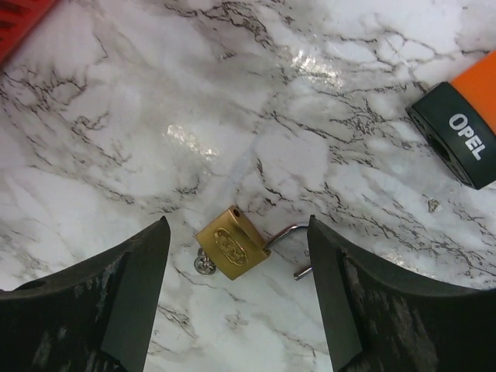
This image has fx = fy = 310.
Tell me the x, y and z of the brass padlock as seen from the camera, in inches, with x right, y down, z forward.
(-0.4, 1.3, 7.0)

